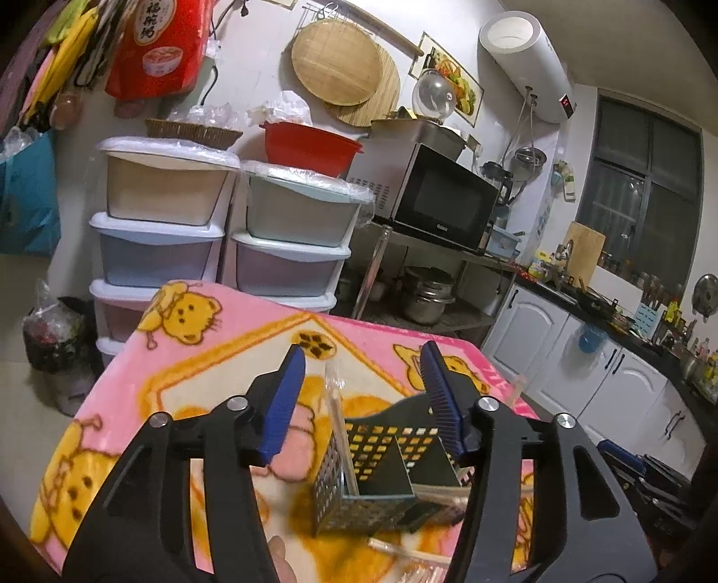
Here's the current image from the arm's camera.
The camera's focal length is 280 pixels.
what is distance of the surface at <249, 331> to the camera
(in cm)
48.4 cm
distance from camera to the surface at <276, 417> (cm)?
7.9 cm
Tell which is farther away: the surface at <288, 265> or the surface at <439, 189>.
the surface at <439, 189>
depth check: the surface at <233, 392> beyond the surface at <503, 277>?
no
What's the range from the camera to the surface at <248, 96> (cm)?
69.9 cm
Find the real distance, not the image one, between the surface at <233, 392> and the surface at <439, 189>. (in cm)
78.9 cm
